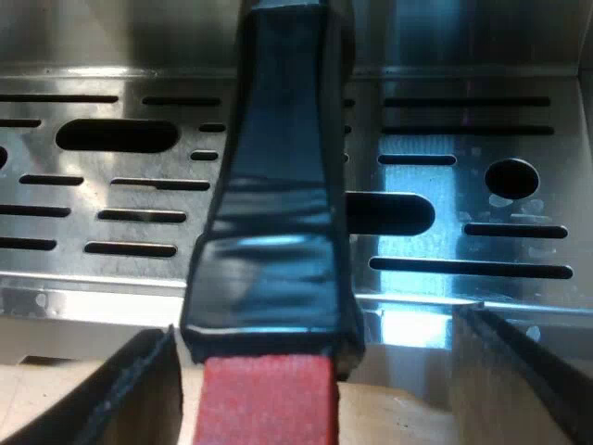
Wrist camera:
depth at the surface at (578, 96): 23.1 cm
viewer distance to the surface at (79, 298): 20.9 cm
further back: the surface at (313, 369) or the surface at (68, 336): The surface at (68, 336)
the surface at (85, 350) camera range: 22.3 cm
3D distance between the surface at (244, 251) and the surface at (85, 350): 15.8 cm
